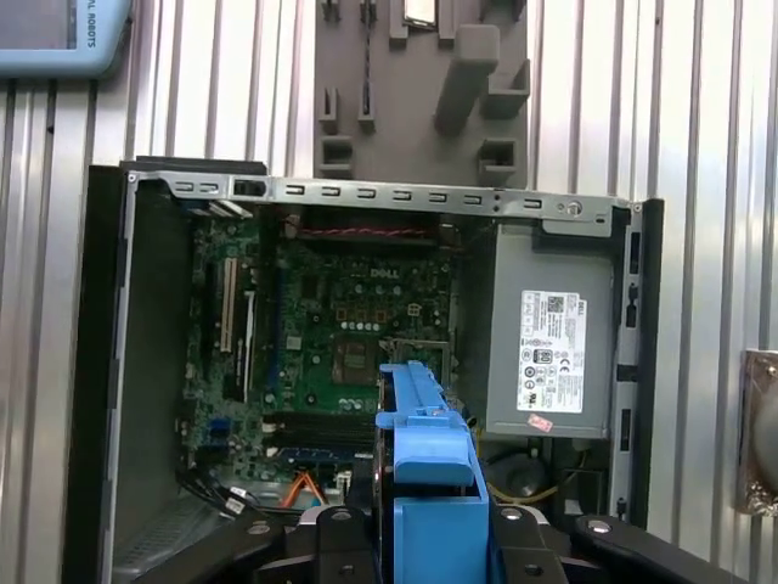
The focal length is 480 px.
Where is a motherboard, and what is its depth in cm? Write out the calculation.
Location: (296, 319)
Edge pixels: (189, 344), (452, 363)
Size in pixels = sqrt((452 - 189)^2 + (363 - 344)^2) = 264 px
True size ≈ 24.4 cm
Distance = focal length * true size / size in pixels = 480 * 24.4 / 264 = 44.4 cm
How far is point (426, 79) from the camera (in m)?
0.468
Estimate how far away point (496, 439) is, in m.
0.459
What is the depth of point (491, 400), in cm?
31.0
